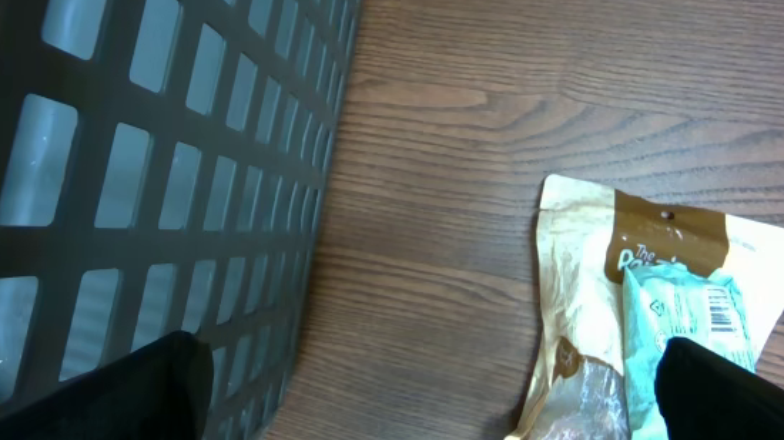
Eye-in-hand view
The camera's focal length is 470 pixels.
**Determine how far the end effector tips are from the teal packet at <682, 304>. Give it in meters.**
0.206 m

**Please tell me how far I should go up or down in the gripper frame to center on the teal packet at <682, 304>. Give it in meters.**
0.088 m down

